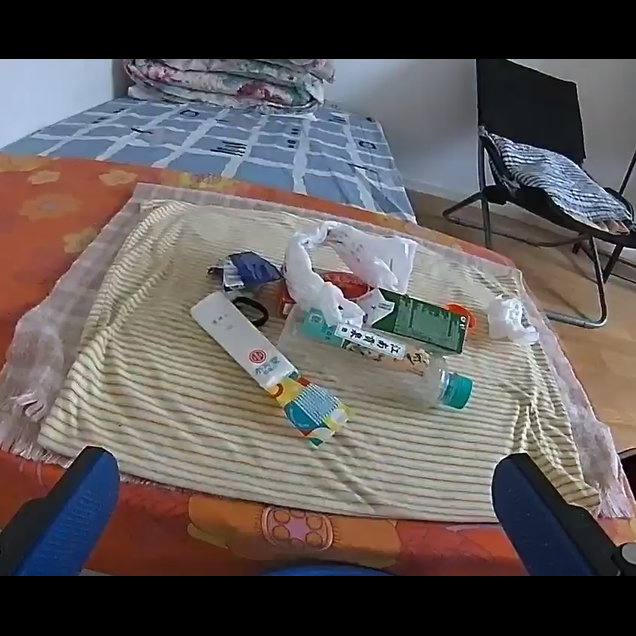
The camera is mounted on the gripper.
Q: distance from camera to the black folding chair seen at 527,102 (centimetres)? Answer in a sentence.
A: I'd say 160.8cm.
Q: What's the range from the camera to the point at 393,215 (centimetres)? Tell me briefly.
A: Somewhere near 89.9cm.
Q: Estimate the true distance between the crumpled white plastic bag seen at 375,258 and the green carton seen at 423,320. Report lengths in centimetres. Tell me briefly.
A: Somewhere around 10.0cm.
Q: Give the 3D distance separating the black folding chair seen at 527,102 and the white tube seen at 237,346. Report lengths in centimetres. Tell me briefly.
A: 176.3cm or so.
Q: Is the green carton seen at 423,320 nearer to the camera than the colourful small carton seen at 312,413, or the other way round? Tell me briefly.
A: Looks like the colourful small carton.
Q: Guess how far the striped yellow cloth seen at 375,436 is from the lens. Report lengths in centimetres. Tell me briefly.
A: Looks like 39.3cm.
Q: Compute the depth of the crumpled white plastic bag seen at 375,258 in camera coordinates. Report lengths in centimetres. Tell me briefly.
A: Maybe 50.3cm.
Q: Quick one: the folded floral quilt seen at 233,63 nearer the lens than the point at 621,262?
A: Yes
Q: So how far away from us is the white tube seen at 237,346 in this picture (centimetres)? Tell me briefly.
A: About 42.5cm.
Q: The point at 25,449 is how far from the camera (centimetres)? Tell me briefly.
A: About 29.8cm.
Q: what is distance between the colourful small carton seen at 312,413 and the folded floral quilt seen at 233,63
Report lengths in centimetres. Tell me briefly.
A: Somewhere around 142.5cm.
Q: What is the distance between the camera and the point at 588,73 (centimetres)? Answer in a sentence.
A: The camera is 164.9cm from the point at 588,73.
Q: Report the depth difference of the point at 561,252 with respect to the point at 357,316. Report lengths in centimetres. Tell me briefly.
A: Around 150.6cm deeper.
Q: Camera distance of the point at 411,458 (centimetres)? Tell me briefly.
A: Around 38.4cm.
